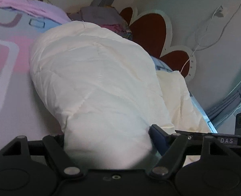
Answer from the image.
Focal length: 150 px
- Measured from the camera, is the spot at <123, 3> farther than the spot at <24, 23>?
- Yep
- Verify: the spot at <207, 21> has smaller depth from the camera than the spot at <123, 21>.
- Yep
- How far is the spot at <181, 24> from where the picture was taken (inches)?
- 50.0 inches
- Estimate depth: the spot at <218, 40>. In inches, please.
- 39.9 inches
